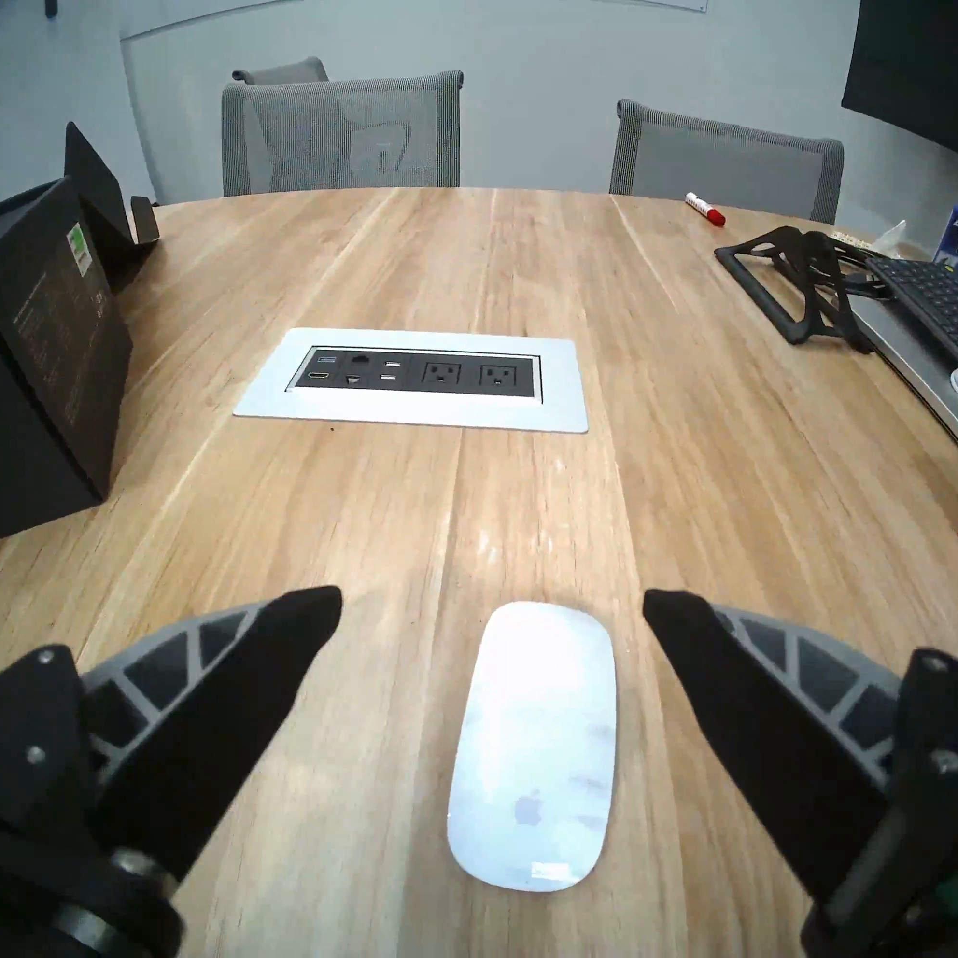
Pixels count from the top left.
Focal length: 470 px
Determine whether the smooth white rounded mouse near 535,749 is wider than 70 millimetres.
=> nope
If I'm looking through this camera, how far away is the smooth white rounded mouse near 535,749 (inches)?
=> 6.4
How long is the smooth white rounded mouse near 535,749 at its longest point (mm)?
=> 111
